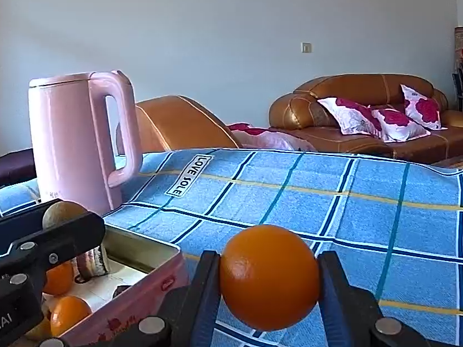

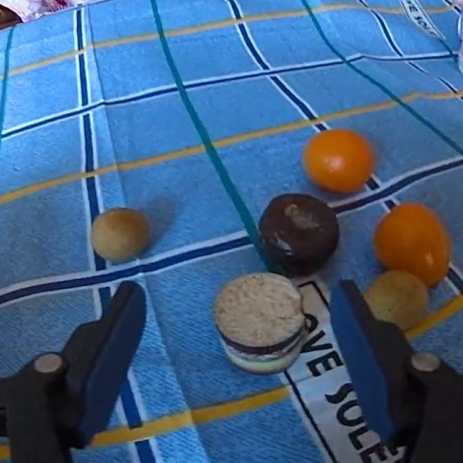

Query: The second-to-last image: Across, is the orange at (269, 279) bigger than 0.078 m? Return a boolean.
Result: false
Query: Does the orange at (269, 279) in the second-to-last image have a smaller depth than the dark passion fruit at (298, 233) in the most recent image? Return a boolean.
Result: true
